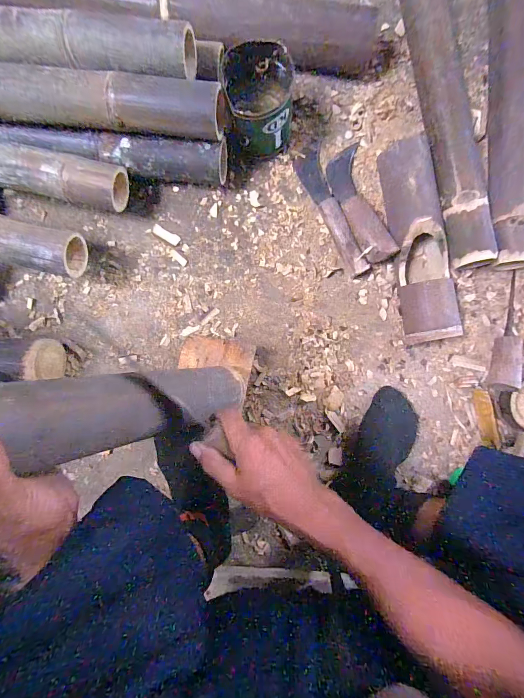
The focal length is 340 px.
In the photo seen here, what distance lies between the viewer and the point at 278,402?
0.572m

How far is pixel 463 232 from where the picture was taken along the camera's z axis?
509 mm

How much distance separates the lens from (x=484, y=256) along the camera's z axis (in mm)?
499

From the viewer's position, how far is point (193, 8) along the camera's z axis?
19.71 inches

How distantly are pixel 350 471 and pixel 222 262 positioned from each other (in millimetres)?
405

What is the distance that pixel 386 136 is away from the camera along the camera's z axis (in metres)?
0.557

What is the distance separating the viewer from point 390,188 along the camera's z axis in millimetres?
534

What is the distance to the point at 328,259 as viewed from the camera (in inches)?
22.28

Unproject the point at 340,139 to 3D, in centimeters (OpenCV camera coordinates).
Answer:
(12.9, -34.3, 55.8)

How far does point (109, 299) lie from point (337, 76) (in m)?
0.524

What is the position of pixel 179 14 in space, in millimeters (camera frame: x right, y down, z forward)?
(-121, -488, 498)

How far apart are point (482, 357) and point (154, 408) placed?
517 mm

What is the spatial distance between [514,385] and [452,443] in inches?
5.25

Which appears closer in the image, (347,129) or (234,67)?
(234,67)

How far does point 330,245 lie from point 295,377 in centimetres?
22.7

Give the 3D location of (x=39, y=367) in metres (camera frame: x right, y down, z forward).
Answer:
(-0.332, 0.027, 0.508)

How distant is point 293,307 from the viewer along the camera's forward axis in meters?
0.567

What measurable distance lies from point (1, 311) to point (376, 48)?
757 millimetres

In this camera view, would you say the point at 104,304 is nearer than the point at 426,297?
No

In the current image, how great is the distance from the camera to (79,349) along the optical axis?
22.75 inches
